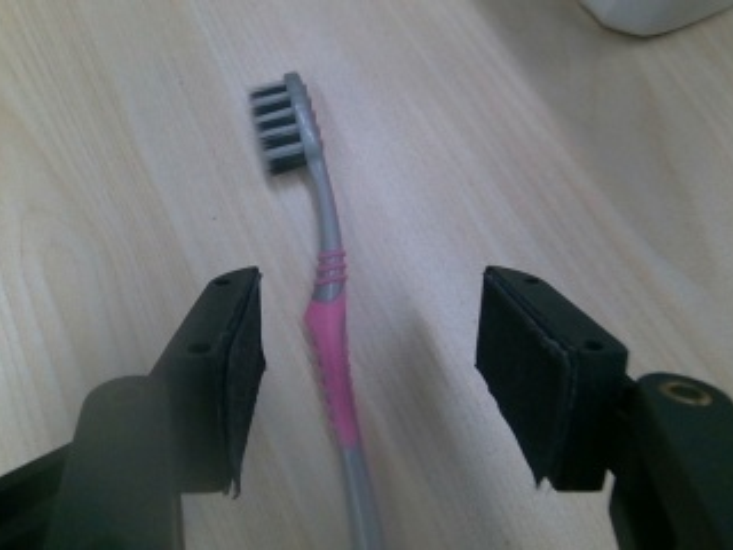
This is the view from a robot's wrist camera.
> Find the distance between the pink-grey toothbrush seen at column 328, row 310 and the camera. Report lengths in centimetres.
around 13.8 centimetres
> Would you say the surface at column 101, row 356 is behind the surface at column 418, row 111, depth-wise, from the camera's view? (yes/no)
no
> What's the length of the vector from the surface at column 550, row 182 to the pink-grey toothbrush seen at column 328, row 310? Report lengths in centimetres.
around 7.7 centimetres
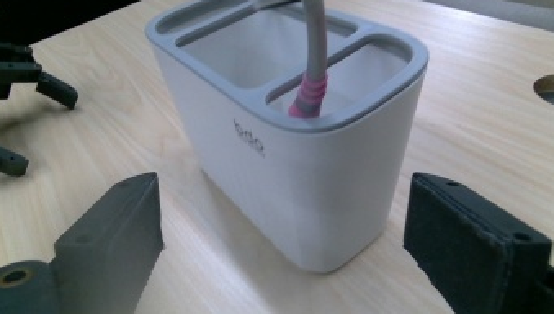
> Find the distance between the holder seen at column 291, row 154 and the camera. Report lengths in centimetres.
around 13.3 centimetres
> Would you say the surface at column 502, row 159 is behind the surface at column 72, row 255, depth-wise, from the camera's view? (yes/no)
yes
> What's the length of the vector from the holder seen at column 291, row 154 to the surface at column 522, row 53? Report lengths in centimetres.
around 31.8 centimetres
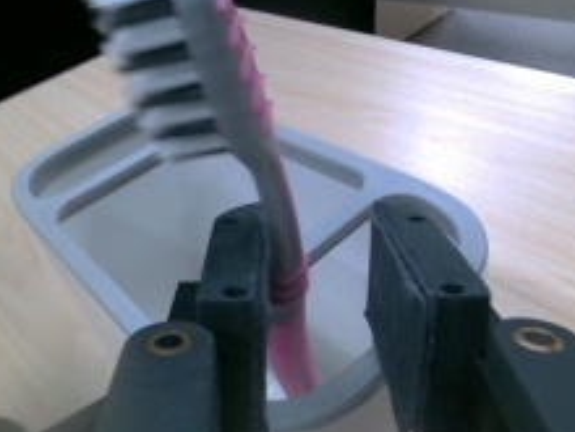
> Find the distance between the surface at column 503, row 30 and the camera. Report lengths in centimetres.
around 209.0 centimetres
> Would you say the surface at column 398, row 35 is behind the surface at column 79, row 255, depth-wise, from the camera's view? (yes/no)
yes
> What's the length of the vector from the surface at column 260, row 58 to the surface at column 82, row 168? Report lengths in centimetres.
around 34.2 centimetres
